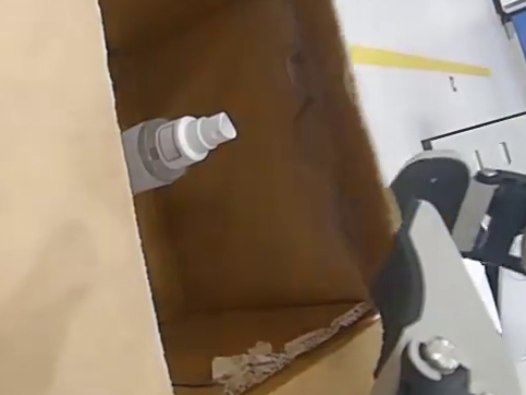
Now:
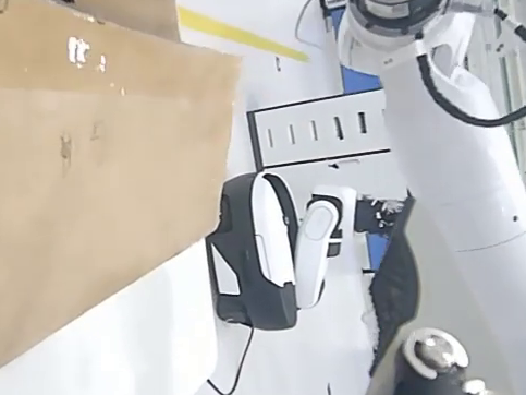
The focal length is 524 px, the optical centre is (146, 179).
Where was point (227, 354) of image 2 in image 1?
out of view
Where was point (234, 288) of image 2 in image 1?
hidden
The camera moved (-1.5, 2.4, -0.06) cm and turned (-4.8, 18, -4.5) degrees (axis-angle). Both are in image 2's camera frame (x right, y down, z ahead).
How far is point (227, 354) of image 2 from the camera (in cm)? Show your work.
In image 1: out of view, so can't triangulate
Depth ≈ 242.8 cm
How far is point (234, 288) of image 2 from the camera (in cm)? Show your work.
In image 1: hidden, so can't triangulate
Depth ≈ 230.4 cm
